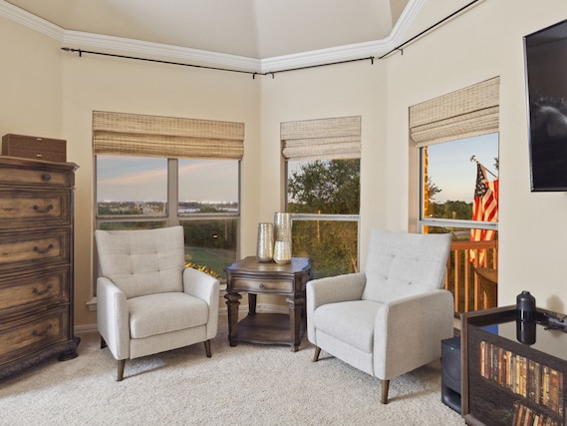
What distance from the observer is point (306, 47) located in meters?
3.84

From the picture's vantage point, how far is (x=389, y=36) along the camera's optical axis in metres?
3.55

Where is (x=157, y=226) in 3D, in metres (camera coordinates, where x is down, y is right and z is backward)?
(0.14, -1.29, -3.92)

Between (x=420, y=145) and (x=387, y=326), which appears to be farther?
(x=420, y=145)

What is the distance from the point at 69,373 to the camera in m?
2.66

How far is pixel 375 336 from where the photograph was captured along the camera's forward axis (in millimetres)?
2316

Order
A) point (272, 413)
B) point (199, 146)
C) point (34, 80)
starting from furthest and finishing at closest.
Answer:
point (199, 146) → point (34, 80) → point (272, 413)

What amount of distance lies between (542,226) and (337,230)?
1994 mm

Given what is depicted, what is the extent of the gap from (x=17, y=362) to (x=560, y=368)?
10.1ft

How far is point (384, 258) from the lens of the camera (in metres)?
3.06

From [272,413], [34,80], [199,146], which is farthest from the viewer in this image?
[199,146]

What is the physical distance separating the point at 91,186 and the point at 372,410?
2.98 m

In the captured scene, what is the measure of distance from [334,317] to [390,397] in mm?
580

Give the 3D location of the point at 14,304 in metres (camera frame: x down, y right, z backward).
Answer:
(0.61, -1.80, -2.55)

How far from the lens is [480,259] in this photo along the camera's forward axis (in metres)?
2.94

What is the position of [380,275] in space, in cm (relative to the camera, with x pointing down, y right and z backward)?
(50, 76, -304)

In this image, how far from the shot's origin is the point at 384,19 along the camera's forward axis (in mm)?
3430

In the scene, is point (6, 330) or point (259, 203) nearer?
point (6, 330)

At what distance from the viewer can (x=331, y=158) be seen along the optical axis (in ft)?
12.7

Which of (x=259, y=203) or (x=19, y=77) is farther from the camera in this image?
(x=259, y=203)

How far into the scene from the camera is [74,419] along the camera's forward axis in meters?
2.12

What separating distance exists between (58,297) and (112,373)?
70 centimetres

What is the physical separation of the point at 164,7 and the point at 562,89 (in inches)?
124
